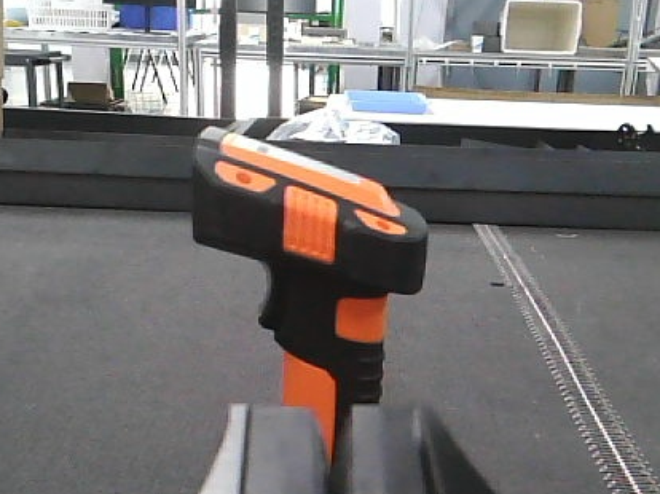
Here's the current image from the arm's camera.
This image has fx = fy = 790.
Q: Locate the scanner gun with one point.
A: column 308, row 236
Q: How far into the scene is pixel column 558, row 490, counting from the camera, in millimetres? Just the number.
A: 410
